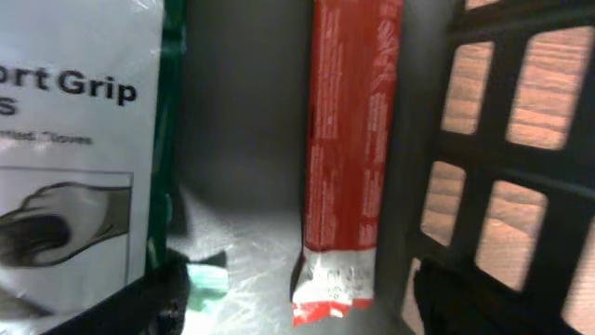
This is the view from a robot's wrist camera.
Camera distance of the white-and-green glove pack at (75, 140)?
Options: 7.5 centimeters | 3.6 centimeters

7.5 centimeters

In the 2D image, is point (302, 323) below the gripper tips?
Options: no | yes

yes

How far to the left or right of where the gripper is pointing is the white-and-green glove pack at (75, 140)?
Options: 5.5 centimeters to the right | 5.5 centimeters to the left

5.5 centimeters to the left

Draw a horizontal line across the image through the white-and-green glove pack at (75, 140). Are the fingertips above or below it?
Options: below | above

below

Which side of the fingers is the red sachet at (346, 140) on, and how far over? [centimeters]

1.6 centimeters to the right

